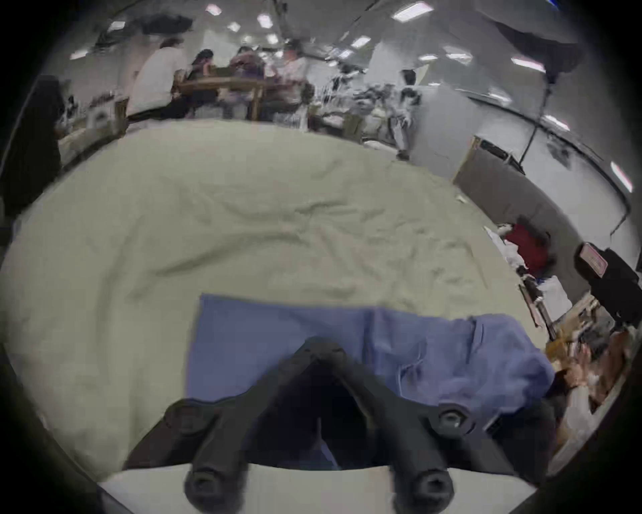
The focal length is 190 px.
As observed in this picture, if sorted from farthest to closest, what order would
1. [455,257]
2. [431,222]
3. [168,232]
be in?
[431,222] > [455,257] > [168,232]

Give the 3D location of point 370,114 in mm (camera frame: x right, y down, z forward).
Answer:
(940, -2751, 2920)

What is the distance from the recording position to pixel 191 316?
0.127 m

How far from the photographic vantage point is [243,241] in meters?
0.199

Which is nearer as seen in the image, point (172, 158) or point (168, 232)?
point (168, 232)

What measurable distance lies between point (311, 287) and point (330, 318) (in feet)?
0.132

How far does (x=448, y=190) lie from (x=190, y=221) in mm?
959

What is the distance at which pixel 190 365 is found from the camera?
0.332 feet

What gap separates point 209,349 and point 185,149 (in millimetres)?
537

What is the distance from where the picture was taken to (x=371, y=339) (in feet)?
0.472

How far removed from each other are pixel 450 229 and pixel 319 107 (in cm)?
386.7

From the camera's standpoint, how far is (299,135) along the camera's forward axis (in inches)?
26.49

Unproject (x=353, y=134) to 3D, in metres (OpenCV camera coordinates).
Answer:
(0.716, -2.728, 3.603)

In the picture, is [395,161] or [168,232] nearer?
[168,232]

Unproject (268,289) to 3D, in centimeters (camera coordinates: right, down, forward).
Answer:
(-4.8, 2.9, 16.7)

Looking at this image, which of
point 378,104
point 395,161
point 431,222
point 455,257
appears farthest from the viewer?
point 378,104

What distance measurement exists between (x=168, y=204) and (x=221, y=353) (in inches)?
9.08

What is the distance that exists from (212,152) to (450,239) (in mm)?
595

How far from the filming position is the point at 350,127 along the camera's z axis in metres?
3.586

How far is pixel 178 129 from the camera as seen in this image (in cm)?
55.1

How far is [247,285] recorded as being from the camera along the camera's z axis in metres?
0.164

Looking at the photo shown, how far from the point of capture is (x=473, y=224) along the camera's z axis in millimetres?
503

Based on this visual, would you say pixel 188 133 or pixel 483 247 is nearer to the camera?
pixel 483 247
